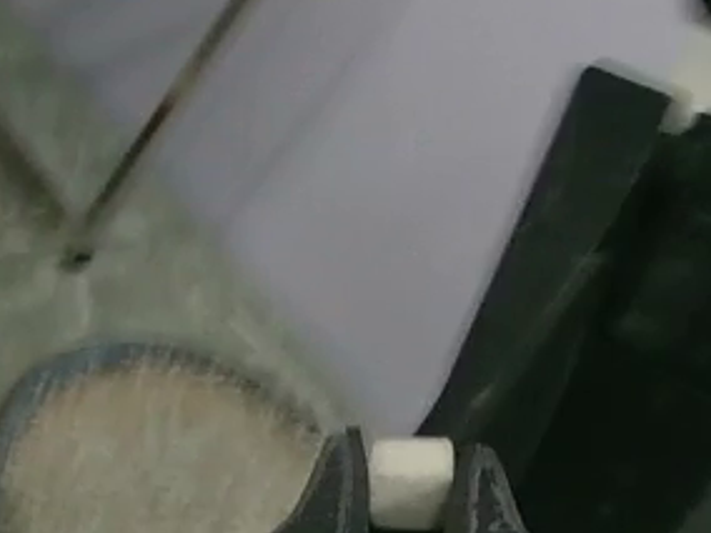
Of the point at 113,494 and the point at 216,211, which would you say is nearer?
the point at 113,494

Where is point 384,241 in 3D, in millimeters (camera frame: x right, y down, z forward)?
(25, -19, 794)

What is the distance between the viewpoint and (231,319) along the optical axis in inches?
30.05

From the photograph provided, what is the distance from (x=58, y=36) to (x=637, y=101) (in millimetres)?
790

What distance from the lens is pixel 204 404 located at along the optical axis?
2.173ft

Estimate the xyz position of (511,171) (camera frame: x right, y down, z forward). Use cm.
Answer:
(11.8, -7.1, 73.3)

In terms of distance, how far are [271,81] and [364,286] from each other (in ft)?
0.587

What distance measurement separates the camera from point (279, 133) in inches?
32.09

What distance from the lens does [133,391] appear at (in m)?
0.631

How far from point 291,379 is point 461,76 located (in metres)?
0.262

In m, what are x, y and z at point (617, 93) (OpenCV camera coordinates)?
(0.049, -0.032, 0.183)

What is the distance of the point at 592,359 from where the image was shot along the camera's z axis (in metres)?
0.189

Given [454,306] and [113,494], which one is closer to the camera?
[113,494]

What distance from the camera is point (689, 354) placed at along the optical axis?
0.180 m

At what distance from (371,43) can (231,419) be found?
30.3 centimetres

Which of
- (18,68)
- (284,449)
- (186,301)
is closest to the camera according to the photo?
(284,449)

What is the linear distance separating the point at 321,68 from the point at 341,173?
3.24 inches

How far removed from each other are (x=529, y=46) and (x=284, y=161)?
0.740ft

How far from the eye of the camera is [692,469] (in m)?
0.180

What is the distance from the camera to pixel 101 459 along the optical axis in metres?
0.578

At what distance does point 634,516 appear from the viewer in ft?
0.612

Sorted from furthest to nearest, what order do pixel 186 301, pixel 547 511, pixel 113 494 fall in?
pixel 186 301 > pixel 113 494 > pixel 547 511

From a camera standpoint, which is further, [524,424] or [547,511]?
[547,511]
